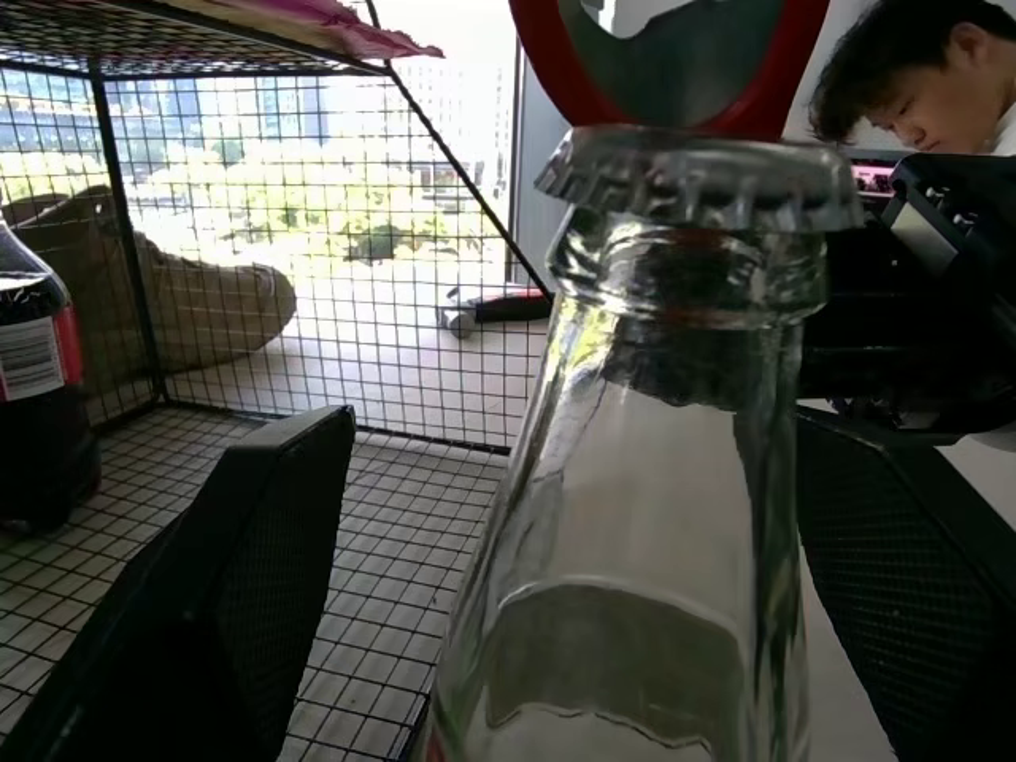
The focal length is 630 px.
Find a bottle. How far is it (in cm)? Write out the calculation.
Location: (51, 469)
Endpoints: (50, 269), (50, 529)
Size in pixels = 529 - 269 = 260 px
Real size: about 11.6 cm
Depth = focal length * real size / size in pixels = 630 * 11.6 / 260 = 28.1 cm
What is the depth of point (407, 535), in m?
0.282
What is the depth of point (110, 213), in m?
0.378
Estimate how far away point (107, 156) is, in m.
0.370
